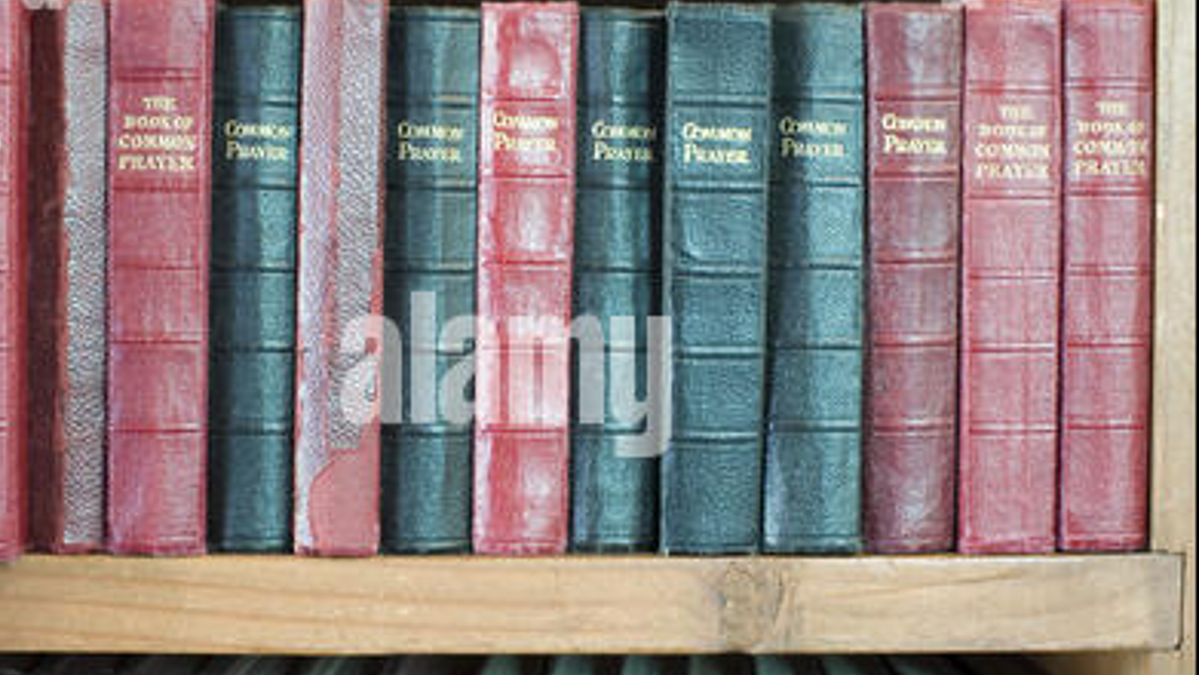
distance from camera to the row of books at column 504, row 277?
A. 0.529 meters
B. 0.277 meters
A
distance from camera to the green leather book at column 814, row 283?
A. 0.534 meters
B. 0.246 meters
C. 0.787 meters
D. 0.363 meters
A
Find the true width of the green leather book at column 814, row 283.
A. 0.035 meters
B. 0.071 meters
C. 0.050 meters
D. 0.025 meters
D
Tell me how long the green leather book at column 814, row 283 is, end to end.
A. 0.101 meters
B. 0.146 meters
B
